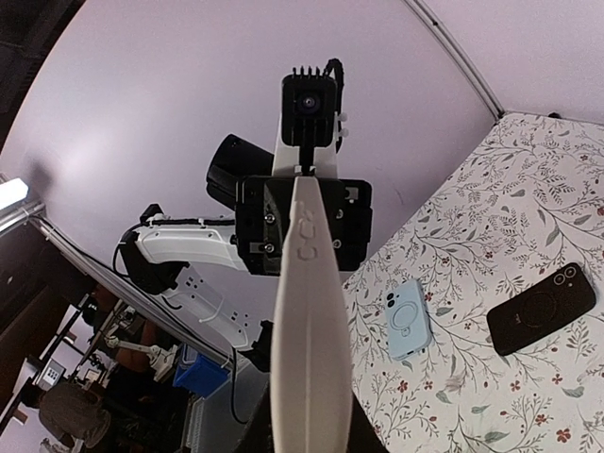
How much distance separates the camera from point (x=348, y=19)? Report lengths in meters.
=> about 0.61 meters
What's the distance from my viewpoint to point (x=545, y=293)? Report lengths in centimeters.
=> about 33 centimeters
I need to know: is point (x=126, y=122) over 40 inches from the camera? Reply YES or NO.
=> NO
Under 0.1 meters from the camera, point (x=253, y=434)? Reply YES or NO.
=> YES
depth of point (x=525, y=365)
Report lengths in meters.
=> about 0.30 meters
